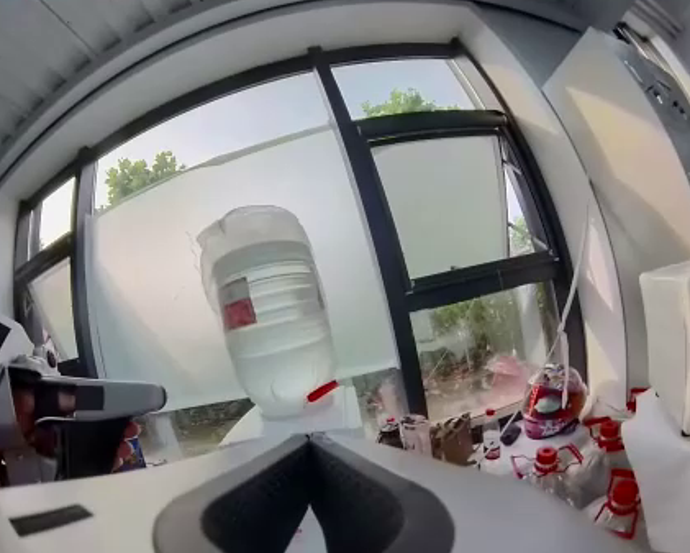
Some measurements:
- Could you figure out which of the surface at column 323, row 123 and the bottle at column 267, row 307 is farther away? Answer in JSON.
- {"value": "surface at column 323, row 123"}
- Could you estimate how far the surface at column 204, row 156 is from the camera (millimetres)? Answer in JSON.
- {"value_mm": 1192}
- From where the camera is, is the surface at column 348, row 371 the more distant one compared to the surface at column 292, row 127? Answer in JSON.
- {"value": false}
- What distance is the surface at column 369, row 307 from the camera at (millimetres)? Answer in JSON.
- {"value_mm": 1084}
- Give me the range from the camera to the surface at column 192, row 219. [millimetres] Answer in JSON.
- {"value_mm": 1125}
